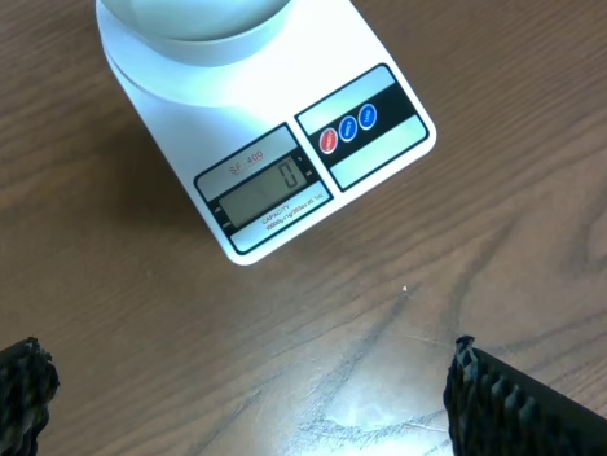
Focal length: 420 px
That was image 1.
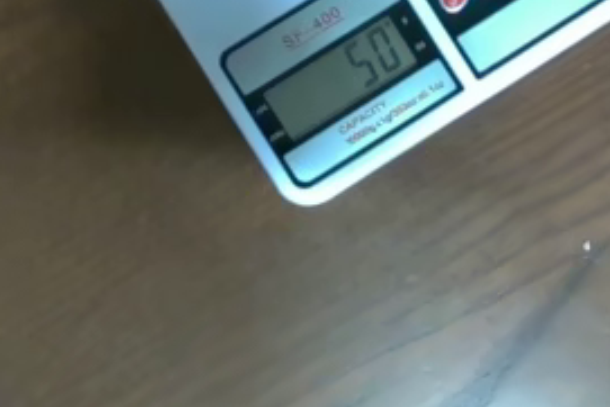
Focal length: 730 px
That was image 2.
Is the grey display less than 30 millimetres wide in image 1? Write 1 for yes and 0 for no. 1
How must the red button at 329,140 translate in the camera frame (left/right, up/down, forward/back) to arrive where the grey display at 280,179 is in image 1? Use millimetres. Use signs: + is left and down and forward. [30, 24, -2]
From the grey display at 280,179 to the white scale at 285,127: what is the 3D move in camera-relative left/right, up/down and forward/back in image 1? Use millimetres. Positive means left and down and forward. [-3, -32, 1]
